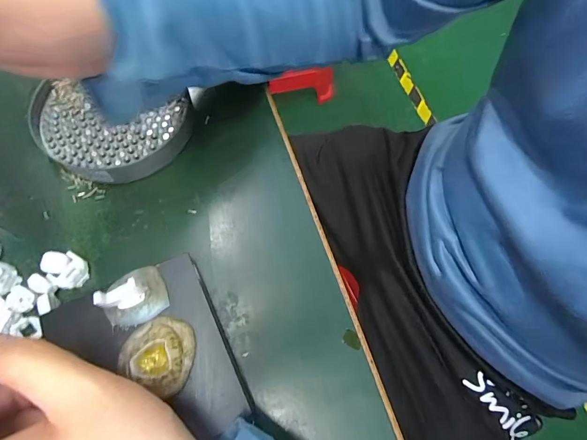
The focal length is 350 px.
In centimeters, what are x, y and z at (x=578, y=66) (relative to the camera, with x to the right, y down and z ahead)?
(17.4, -9.4, 21.4)

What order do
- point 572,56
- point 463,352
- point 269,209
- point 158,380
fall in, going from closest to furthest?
point 158,380
point 572,56
point 463,352
point 269,209

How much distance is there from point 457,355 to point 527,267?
0.563ft

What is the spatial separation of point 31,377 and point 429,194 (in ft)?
1.196

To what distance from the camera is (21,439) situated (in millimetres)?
127

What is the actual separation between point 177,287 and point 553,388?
37.5 centimetres

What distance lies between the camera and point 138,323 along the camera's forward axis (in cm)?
20.4

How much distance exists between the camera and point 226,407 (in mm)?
193

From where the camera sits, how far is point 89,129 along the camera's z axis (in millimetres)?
268

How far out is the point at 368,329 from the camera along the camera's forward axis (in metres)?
0.421

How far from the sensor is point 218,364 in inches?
7.95

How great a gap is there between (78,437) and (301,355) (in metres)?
0.284

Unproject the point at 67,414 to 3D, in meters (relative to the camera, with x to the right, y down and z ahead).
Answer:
(-0.086, 0.074, 0.133)

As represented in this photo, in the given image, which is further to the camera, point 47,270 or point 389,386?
point 389,386

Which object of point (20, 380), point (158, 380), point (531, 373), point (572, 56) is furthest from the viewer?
point (531, 373)

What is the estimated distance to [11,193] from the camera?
25.2 centimetres

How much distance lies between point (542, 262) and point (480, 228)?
0.075 meters

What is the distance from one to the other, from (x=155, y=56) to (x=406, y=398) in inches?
15.11

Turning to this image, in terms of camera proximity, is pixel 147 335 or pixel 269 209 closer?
pixel 147 335

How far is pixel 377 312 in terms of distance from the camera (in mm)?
431

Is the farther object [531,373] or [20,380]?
[531,373]

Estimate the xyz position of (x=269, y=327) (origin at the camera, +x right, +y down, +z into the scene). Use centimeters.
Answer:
(-2.9, 12.7, 41.4)

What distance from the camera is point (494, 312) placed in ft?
1.078
